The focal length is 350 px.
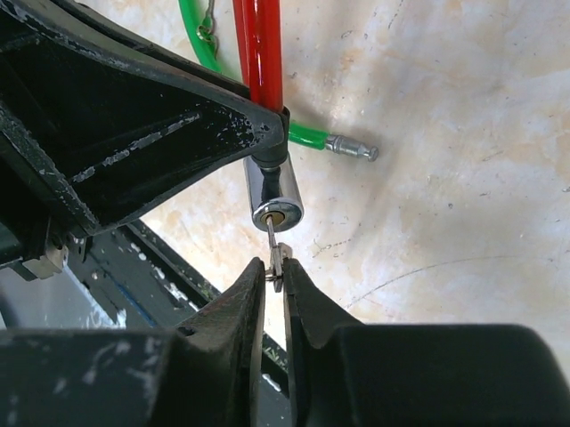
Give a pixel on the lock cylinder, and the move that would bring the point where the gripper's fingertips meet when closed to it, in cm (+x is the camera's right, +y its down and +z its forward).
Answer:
[274, 191], offset (-0.1, -3.1, 0.8)

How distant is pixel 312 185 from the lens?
23.6 centimetres

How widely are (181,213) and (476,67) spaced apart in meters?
0.254

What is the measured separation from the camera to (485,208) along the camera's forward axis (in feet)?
0.582

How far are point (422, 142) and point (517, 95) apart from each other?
47mm

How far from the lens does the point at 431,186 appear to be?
0.628 feet

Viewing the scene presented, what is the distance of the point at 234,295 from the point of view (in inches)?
3.89

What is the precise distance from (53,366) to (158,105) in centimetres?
10.2

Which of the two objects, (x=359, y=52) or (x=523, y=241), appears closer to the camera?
(x=523, y=241)

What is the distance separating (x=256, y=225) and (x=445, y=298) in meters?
0.116

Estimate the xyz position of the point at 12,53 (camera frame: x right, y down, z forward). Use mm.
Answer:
(-71, -43, 91)

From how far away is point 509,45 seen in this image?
0.533 ft

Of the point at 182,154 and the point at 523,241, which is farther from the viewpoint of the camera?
the point at 523,241

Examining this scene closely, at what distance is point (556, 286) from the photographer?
164 mm

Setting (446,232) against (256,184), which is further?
(446,232)

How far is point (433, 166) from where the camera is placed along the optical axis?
190mm

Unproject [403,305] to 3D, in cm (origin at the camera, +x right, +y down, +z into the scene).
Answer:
(7.2, 5.4, 21.0)

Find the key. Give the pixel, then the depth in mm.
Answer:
(272, 233), 162 mm

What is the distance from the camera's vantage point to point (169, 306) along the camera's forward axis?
0.351 metres
